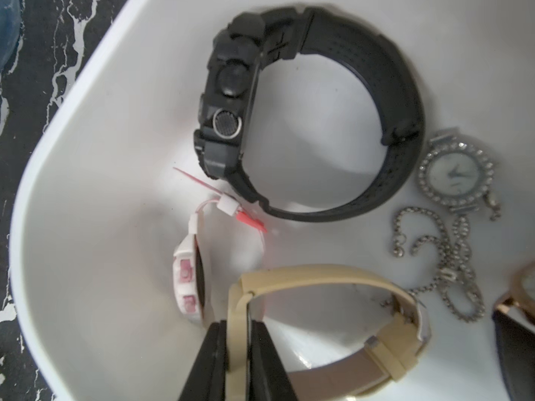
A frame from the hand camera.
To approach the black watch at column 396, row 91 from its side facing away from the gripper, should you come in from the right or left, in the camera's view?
Right
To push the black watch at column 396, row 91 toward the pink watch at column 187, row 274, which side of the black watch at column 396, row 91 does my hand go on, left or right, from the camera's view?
Right
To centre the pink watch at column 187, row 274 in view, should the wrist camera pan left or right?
Left
